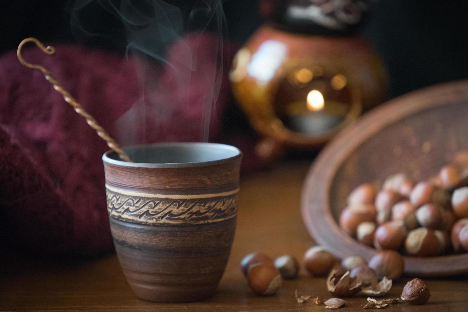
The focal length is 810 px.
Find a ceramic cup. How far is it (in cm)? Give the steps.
Pixel: (173, 217)
Endpoints: (170, 301), (177, 142)
Span in pixels = √((177 - 170)² + (301 - 142)²) = 159 px
Actual span ≈ 8.4 cm
Distance from the camera = focal length · actual span / span in pixels = 810 · 8.4 / 159 = 42.8 cm
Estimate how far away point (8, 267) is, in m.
0.495
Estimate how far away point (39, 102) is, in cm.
53.3
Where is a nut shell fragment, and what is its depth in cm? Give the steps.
Pixel: (343, 284)
Endpoints: (326, 280), (360, 289)
Span in pixels = √((360 - 326)² + (289 - 280)²) = 35 px
Actual span ≈ 1.9 cm
Distance from the camera = focal length · actual span / span in pixels = 810 · 1.9 / 35 = 44.0 cm
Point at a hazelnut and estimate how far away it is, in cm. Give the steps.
Pixel: (429, 195)
Endpoints: (411, 193), (449, 198)
Span in pixels = √((449 - 411)² + (198 - 193)²) = 38 px
Actual span ≈ 2.5 cm
Distance from the camera = focal length · actual span / span in pixels = 810 · 2.5 / 38 = 53.3 cm
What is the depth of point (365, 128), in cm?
64.0
